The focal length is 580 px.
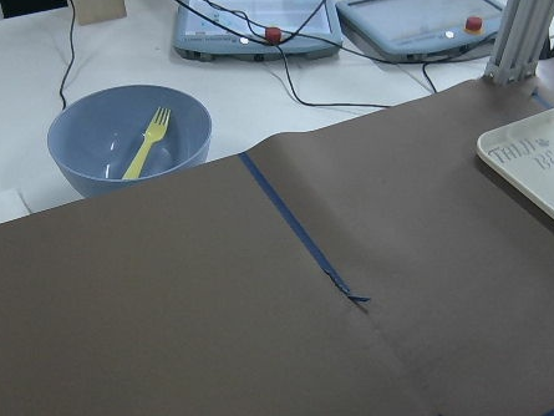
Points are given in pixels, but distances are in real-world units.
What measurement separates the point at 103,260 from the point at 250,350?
6.66 inches

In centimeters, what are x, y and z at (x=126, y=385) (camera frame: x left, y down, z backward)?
(11.8, 13.9, -44.9)

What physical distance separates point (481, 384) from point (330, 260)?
0.169m

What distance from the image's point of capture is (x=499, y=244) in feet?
1.863

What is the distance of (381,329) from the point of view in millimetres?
493

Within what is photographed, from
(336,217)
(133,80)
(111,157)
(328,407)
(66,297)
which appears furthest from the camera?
(133,80)

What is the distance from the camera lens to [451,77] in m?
0.974

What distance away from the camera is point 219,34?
1010 millimetres

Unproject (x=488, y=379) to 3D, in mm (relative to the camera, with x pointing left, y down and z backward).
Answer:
(-169, 137, -461)

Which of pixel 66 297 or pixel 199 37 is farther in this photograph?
pixel 199 37

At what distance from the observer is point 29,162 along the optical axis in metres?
0.797

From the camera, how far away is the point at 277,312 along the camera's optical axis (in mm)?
503

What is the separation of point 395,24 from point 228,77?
1.065 ft

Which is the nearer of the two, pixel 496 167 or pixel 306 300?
pixel 306 300

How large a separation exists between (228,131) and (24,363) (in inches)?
19.03

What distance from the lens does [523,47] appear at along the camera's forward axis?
29.19 inches

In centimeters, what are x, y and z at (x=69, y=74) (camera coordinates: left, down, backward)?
(34.5, -22.2, -96.2)

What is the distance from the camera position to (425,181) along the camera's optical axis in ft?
2.079

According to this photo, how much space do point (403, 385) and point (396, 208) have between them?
202 millimetres

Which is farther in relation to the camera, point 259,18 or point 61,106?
point 259,18

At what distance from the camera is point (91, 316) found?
1.623ft

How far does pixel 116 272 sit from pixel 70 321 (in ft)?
0.205

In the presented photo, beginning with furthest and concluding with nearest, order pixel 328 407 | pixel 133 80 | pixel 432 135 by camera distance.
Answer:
pixel 133 80 → pixel 432 135 → pixel 328 407
